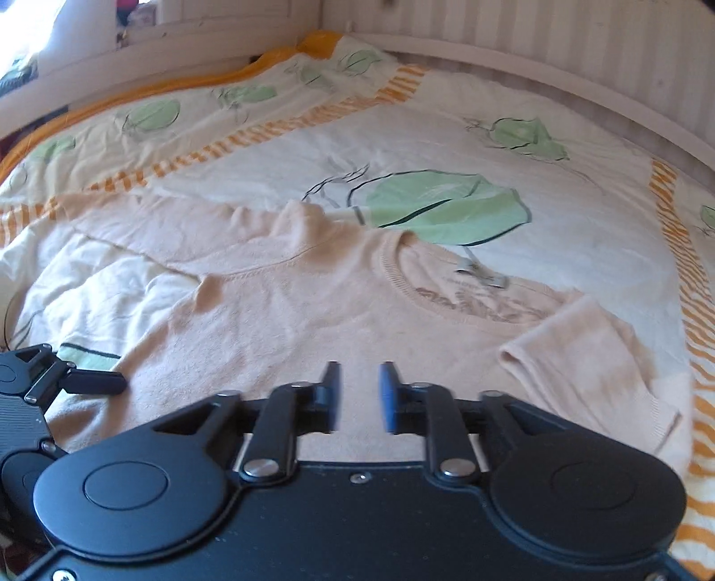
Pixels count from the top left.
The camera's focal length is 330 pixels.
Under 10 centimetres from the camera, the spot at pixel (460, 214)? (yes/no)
no
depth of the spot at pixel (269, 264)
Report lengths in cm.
Its depth is about 28.4 centimetres.
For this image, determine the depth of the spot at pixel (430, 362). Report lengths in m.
Maybe 0.214 metres.
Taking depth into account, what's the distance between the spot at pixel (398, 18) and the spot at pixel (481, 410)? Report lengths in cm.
I get 128.8 centimetres.
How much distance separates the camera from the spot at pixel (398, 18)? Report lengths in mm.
Approximately 883 millimetres.
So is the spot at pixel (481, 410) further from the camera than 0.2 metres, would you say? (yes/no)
no
